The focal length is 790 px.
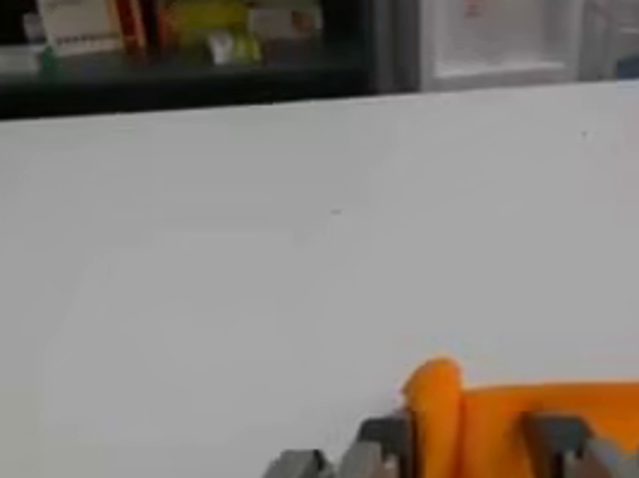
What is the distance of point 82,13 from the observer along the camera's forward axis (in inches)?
60.67

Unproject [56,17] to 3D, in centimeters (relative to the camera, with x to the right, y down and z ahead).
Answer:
(-47.6, -40.6, 152.8)

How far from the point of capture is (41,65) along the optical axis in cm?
149.4

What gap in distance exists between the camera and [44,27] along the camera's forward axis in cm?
152.0

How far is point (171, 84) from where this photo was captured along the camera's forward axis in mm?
1454

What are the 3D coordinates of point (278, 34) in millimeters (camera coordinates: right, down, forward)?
(-73, -392, 1540)

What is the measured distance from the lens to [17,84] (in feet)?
4.829

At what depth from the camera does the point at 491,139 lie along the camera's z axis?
372 millimetres

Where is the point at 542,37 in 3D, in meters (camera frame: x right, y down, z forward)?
(0.400, -0.363, 1.373)

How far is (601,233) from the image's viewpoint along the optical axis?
0.302 meters

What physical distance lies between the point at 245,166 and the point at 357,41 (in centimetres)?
120.6

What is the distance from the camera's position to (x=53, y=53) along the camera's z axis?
59.74 inches

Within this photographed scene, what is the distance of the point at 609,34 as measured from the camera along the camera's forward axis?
1.661 m
